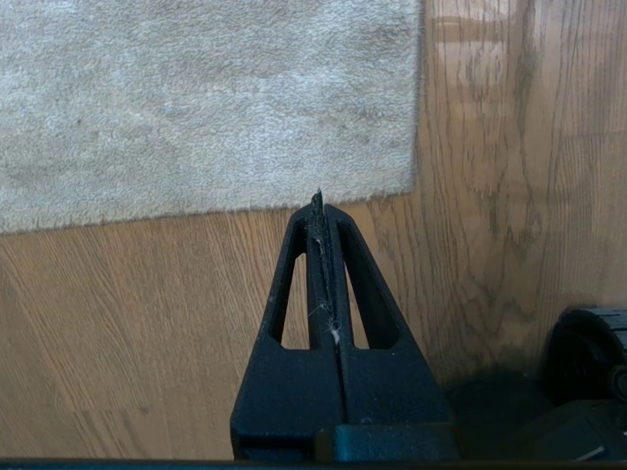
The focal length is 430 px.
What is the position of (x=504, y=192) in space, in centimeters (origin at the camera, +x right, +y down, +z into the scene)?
(20.6, -4.5, 47.2)

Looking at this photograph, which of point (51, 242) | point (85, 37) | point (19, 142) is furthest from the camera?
point (51, 242)

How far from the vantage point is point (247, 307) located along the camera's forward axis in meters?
0.518

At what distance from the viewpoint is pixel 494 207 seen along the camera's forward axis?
0.479 m

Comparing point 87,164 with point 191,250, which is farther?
point 191,250

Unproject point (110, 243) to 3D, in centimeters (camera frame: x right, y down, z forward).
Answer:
(-23.9, 1.1, 47.8)

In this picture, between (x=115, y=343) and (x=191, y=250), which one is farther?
(x=115, y=343)

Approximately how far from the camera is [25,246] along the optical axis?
47.8 cm

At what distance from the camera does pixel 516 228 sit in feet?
1.605

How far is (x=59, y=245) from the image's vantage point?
1.567 feet

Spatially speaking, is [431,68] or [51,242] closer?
[431,68]

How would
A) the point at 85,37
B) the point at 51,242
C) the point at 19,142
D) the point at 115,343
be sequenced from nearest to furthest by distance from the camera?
the point at 85,37, the point at 19,142, the point at 51,242, the point at 115,343

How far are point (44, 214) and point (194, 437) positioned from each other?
375 mm

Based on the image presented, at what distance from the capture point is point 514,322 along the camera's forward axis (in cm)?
54.0

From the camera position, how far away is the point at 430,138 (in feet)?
1.468

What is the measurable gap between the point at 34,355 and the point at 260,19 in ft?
1.684

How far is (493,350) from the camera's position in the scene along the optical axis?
0.556m

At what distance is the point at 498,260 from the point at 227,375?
0.371 meters

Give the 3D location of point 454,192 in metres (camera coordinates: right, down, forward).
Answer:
(0.152, -0.045, 0.471)

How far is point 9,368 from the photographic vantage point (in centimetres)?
55.0

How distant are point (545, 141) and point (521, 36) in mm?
109

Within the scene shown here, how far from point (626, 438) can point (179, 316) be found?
17.76 inches

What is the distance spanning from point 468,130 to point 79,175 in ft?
1.355
